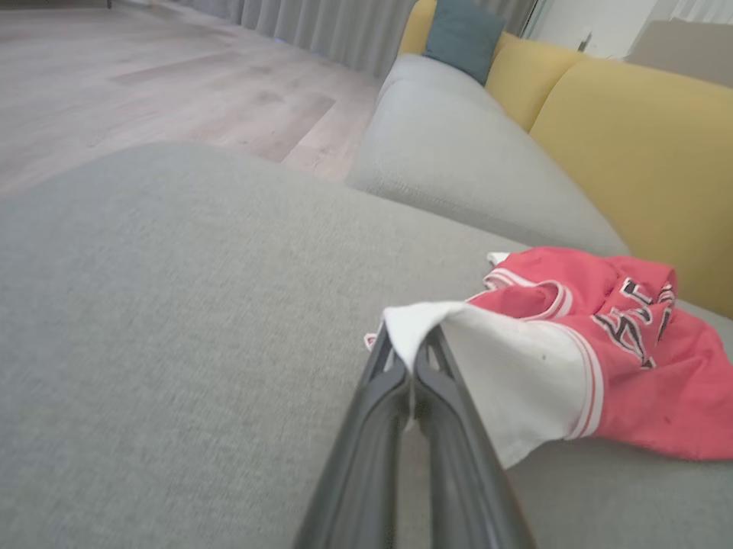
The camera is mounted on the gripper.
the point at (345, 71) farther than the blue pillow seen at (463, 35) by: 82.2 cm.
the point at (713, 476) depth estimate: 21.1 cm.
the point at (568, 448) distance from lens: 20.6 cm.
the point at (434, 245) distance from lens: 36.0 cm.
the point at (206, 191) distance to camera: 33.8 cm.
the point at (718, 381) camera range: 26.4 cm.
the point at (427, 34) distance from lens: 243.0 cm.
